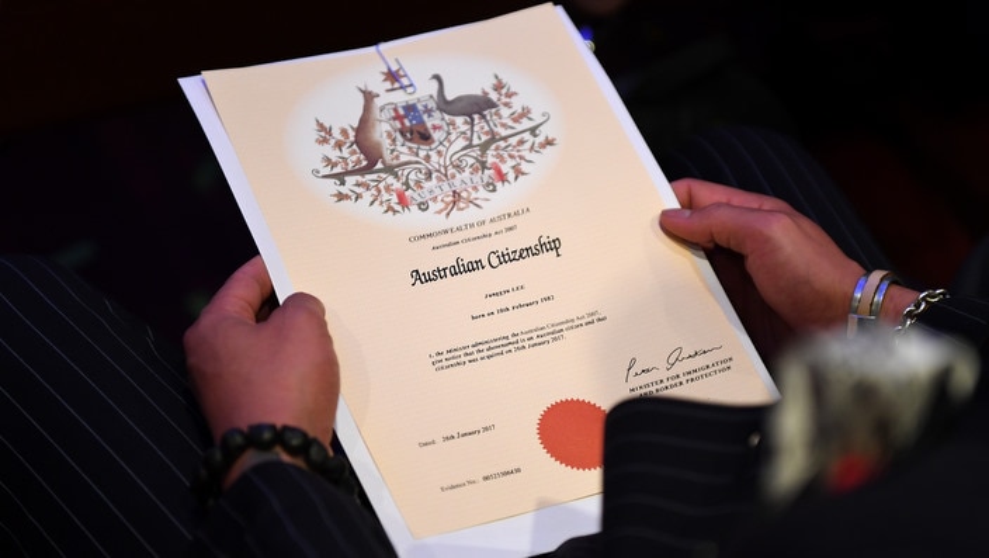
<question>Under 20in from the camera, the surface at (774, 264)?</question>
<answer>No</answer>
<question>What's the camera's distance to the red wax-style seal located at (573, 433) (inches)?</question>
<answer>Estimated at 36.4in.</answer>
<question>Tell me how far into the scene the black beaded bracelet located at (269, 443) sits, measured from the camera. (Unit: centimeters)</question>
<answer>85.0cm or so.</answer>
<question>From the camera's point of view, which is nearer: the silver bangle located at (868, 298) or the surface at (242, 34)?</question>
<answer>The silver bangle located at (868, 298) is closest.</answer>
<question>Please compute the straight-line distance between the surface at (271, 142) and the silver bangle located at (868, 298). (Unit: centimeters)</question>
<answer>That's roughly 37.5cm.</answer>
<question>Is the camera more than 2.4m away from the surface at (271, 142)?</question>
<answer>No</answer>
